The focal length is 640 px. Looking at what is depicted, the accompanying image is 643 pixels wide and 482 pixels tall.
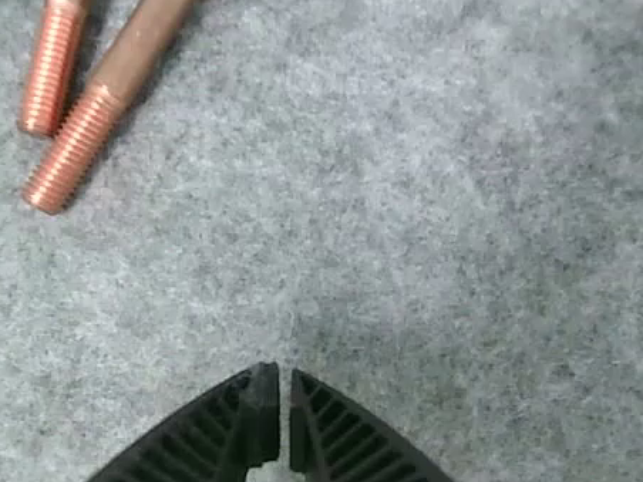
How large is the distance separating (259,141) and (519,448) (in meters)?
0.088

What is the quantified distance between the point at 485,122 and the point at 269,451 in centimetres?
8.6

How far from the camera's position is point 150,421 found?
13.8 centimetres

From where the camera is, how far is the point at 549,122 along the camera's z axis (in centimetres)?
14.6

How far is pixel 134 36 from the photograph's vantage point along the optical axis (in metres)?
0.142

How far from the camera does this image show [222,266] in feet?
0.471

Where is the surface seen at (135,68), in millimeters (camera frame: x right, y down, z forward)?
(-40, -37, 142)

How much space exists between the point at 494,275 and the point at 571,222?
0.068ft

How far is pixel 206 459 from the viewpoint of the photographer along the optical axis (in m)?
0.101

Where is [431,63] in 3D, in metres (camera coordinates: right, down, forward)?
(0.025, -0.041, 0.149)

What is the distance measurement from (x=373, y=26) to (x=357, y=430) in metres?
0.093

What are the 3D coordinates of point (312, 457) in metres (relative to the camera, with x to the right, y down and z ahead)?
(-0.002, 0.036, 0.106)

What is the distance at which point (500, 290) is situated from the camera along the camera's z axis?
0.140 metres

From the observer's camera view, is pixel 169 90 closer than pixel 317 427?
No

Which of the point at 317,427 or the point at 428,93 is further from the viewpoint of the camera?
the point at 428,93

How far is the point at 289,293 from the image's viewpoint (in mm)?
142

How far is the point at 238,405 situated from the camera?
0.116m

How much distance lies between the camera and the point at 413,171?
145 mm

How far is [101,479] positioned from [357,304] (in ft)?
0.219
